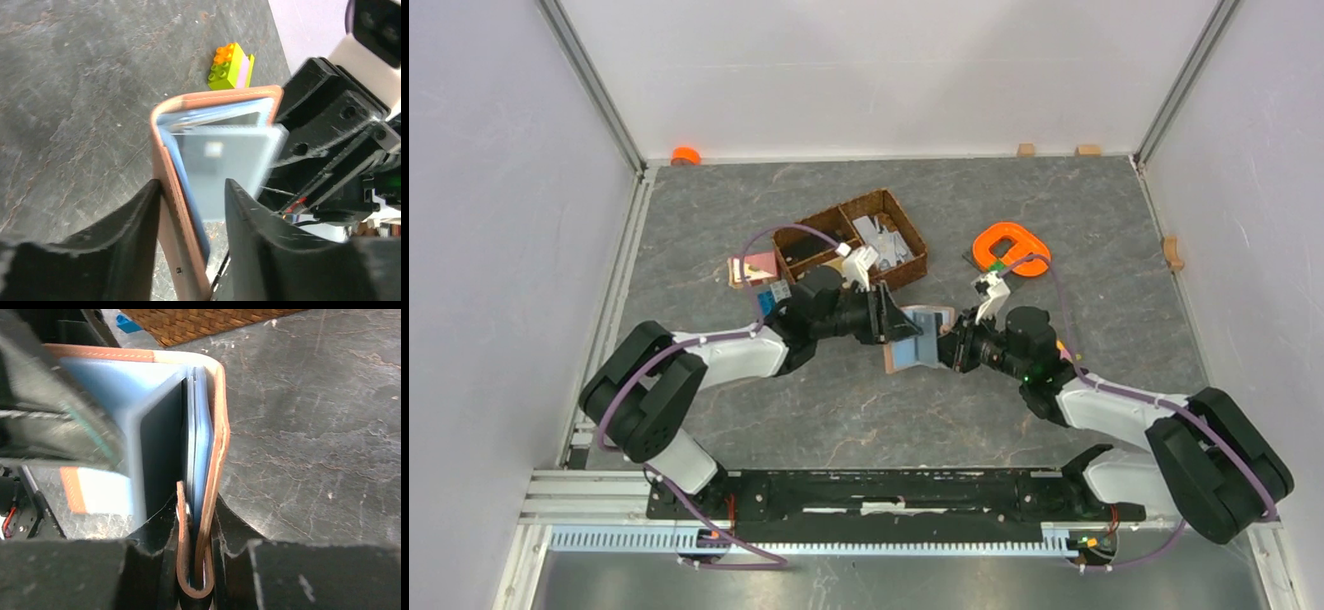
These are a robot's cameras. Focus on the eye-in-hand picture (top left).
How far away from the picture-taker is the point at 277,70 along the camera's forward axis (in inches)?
21.89

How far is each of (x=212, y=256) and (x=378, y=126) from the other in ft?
0.81

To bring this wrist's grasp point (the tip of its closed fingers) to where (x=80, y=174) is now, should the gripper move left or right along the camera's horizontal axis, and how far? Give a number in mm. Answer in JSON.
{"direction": "left", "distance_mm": 90}

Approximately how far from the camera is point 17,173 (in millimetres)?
175

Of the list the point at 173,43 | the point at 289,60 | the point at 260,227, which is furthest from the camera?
the point at 289,60

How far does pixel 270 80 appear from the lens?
524 mm

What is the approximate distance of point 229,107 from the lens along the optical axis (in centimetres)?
13.7

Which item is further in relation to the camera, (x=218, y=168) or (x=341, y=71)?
(x=341, y=71)

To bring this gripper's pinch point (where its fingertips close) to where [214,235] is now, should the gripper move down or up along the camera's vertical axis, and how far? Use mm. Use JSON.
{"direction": "down", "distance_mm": 88}

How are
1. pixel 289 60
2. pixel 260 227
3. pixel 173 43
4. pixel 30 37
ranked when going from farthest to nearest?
pixel 289 60 → pixel 173 43 → pixel 30 37 → pixel 260 227

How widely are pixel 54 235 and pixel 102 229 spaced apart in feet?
0.45

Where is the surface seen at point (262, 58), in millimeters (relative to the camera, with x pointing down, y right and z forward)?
(-169, 113, 500)

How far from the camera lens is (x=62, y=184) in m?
0.20

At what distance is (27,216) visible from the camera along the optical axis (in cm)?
17.8

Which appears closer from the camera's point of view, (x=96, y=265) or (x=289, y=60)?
(x=96, y=265)

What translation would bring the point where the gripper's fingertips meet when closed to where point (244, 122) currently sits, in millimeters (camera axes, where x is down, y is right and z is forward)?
(-34, 28, -3)

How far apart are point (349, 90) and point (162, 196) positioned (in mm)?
119

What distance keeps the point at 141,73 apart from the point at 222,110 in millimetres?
159

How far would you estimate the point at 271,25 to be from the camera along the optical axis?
1.810 feet

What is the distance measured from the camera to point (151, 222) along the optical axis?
0.11 metres

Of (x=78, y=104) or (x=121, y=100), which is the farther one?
(x=121, y=100)

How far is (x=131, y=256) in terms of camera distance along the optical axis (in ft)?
0.26

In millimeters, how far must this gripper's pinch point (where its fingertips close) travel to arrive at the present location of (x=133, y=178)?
116

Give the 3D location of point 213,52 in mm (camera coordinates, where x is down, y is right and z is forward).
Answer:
(-134, 17, 371)

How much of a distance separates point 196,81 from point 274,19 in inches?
14.25

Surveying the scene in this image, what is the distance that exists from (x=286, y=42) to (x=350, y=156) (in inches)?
19.84

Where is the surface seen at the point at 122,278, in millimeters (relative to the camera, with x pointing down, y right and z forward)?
(34, -21, 71)
